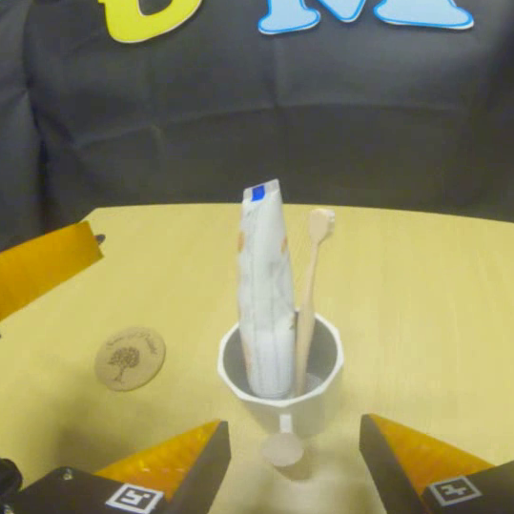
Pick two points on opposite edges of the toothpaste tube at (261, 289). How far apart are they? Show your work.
Physical size ≈ 3.2 cm
Edges: (239, 289), (292, 289)
Size in the image = 292 − 239 = 53 px
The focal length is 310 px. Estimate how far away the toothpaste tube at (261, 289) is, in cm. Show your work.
Distance from the camera = focal length × physical size ÷ size in the image = 310 × 3.2 ÷ 53 = 18.7 cm
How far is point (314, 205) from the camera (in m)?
0.561
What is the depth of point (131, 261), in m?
0.456
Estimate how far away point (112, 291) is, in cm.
40.2
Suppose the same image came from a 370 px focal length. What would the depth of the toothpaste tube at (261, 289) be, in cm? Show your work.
Distance from the camera = focal length × physical size ÷ size in the image = 370 × 3.2 ÷ 53 = 22.3 cm
